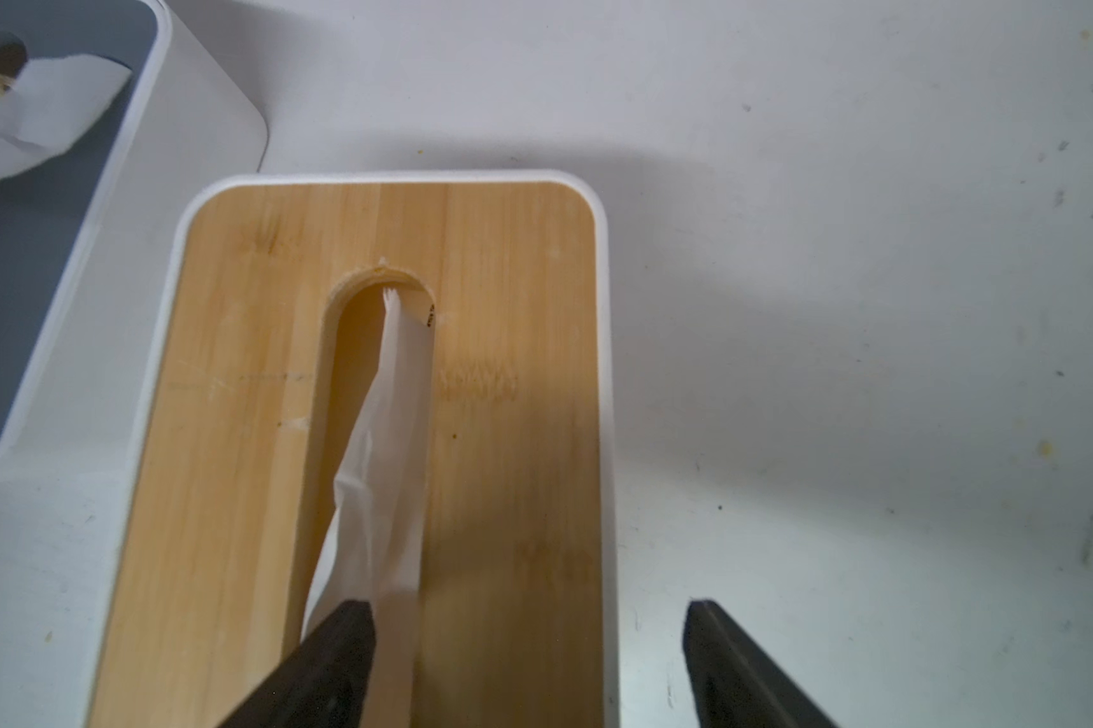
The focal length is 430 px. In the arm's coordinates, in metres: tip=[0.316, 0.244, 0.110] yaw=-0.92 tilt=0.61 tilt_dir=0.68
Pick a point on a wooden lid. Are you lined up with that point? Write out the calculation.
Wooden lid: at (508, 396)
Going straight down, the gripper lands at: (526, 622)
Error right in the picture ≈ -0.004 m
Error up in the picture ≈ 0.047 m
Picture right, in the arm's axes = (cos(yaw), sin(yaw)) = (cos(-0.92), sin(-0.92)) = (0.606, -0.796)
Picture up, in the arm's axes = (-sin(yaw), cos(yaw)) = (0.796, 0.606)
Move = error right * picture right + error up * picture up = -0.004 * (0.606, -0.796) + 0.047 * (0.796, 0.606) = (0.035, 0.032) m
Target = tip + move = (0.316, 0.244) + (0.035, 0.032) = (0.351, 0.276) m
Length of the move = sqrt(0.035^2 + 0.032^2) = 0.047 m
Lined up (within 0.02 m)? 0.047 >= 0.02, so no
